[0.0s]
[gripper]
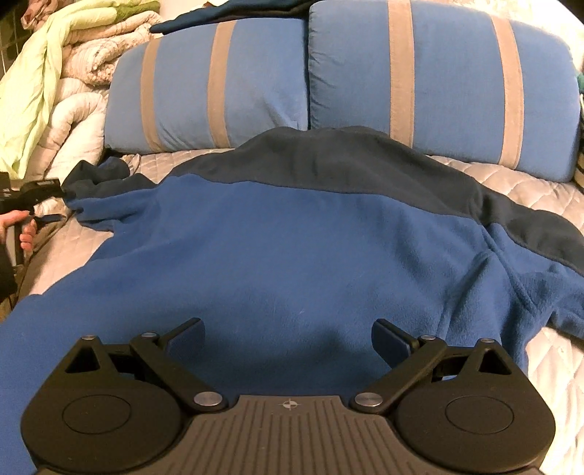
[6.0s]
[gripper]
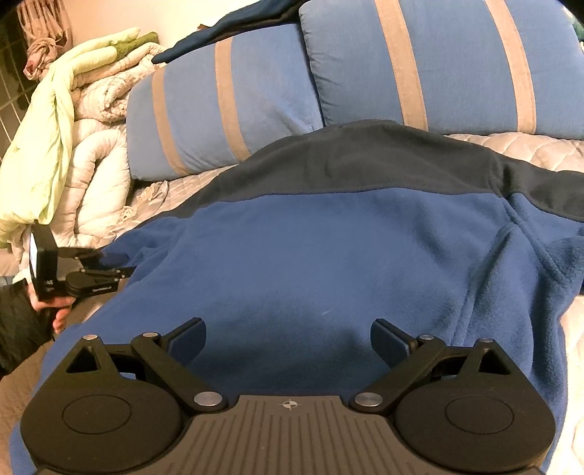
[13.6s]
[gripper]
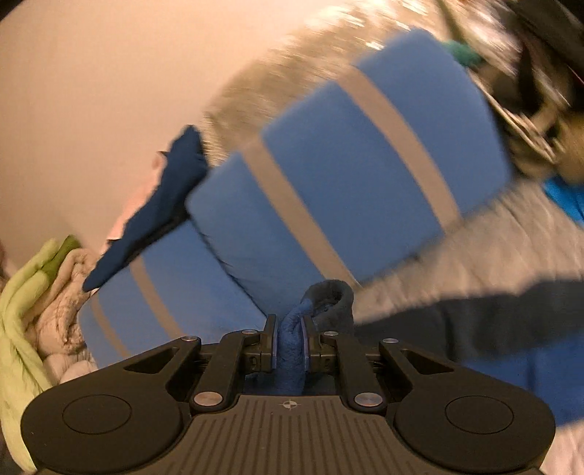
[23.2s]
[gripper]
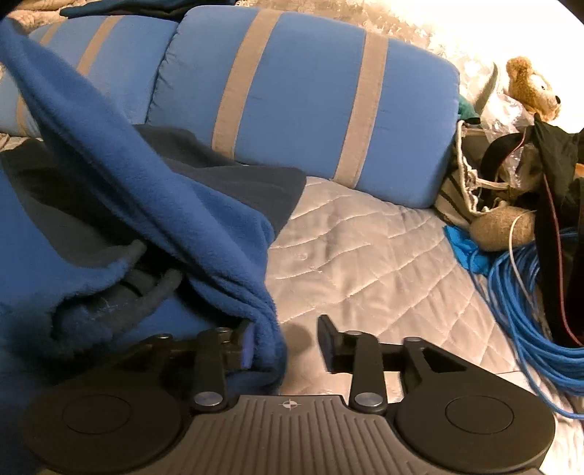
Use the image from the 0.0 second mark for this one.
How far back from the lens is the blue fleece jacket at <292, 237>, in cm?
I'd say 28.4 centimeters.
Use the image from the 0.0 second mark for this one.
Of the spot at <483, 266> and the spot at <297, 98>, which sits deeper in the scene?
Farther: the spot at <297, 98>
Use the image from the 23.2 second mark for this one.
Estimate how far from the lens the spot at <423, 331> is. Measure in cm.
Depth: 21.1 centimeters.
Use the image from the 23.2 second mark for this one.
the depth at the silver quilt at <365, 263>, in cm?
Close to 27.4 centimeters.
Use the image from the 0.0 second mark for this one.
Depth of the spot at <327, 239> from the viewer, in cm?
Roughly 27.8 centimeters.
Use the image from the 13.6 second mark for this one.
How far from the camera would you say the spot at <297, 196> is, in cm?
Approximately 44.3 centimeters.
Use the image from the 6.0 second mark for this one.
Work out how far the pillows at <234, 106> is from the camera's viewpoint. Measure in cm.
Roughly 53.2 centimeters.
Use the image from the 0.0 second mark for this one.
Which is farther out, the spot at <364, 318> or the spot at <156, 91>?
Probably the spot at <156, 91>.
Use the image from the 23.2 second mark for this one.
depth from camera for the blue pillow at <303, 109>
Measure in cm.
Its depth is about 40.6 centimeters.
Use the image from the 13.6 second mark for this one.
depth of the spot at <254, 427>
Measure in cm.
4.8 centimeters, roughly.
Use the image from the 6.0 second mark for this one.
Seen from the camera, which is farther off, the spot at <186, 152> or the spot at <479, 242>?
The spot at <186, 152> sits farther back.
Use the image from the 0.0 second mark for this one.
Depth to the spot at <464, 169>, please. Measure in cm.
The spot at <464, 169> sits about 37.6 centimeters away.
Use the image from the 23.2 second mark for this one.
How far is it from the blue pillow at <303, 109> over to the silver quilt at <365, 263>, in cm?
My estimate is 28.6 centimeters.
